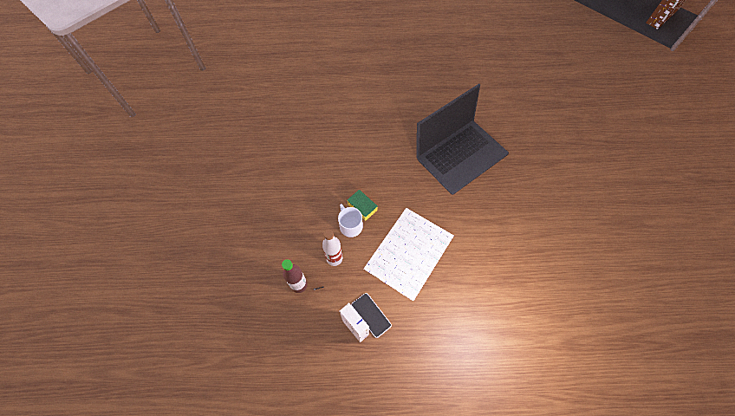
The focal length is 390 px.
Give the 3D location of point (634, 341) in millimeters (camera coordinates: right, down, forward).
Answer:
(887, 443, 1307)

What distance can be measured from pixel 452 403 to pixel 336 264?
1.926 feet

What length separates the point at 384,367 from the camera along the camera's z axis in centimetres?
127.5

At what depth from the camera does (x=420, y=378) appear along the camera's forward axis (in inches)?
49.59

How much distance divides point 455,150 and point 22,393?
1723 mm

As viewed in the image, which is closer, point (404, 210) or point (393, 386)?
point (393, 386)

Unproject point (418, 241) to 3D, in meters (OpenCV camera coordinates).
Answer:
(0.190, 0.125, 1.469)

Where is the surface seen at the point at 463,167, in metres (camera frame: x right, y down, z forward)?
(0.390, -0.164, 1.599)

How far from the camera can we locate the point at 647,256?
1.439m

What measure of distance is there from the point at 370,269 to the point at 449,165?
54.3cm

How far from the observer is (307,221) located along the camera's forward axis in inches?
59.40

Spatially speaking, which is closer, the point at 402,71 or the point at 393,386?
the point at 393,386

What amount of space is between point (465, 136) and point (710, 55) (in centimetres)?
132.4

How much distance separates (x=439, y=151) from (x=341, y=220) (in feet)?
1.674

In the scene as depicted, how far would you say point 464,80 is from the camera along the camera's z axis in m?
1.827

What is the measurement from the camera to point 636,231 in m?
1.482

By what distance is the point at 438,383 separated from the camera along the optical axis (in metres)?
1.253

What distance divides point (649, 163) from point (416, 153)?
37.90 inches

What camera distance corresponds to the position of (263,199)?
155.2 cm

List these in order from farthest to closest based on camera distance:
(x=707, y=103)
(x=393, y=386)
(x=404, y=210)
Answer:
(x=707, y=103) → (x=404, y=210) → (x=393, y=386)

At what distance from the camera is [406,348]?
1300mm

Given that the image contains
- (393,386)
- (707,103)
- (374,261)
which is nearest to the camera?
(393,386)

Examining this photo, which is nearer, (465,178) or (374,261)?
(374,261)
